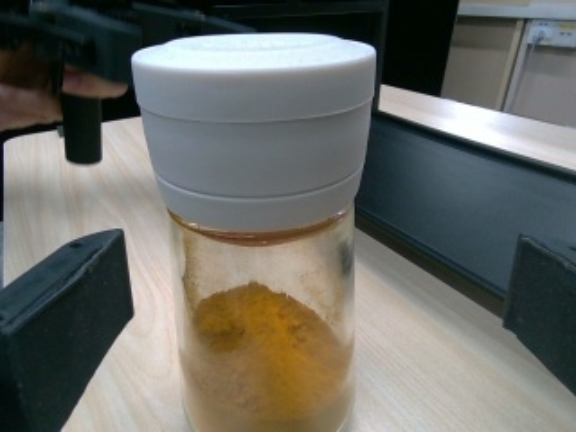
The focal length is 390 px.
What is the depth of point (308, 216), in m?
0.10
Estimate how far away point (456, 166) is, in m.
0.38
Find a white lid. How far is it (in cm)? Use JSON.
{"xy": [254, 99], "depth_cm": 8.2}
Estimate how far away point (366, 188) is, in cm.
35.0
